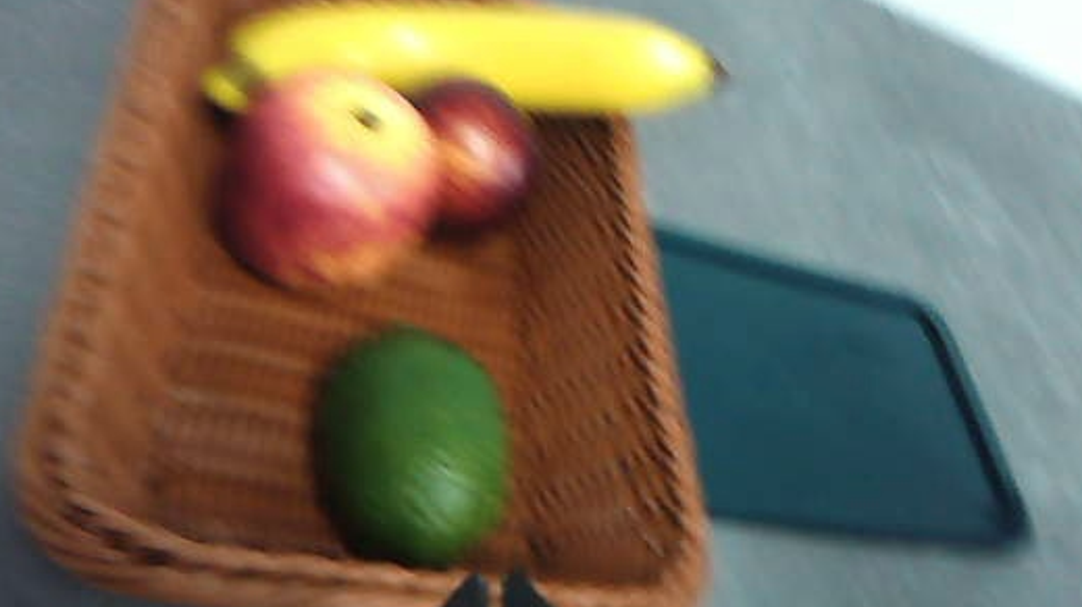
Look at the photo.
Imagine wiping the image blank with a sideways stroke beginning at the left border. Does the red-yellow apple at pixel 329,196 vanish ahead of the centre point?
yes
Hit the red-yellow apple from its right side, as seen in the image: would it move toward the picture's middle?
no
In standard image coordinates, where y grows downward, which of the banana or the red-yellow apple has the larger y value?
the red-yellow apple
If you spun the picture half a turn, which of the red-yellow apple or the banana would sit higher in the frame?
the red-yellow apple
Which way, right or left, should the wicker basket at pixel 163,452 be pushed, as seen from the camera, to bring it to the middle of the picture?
right
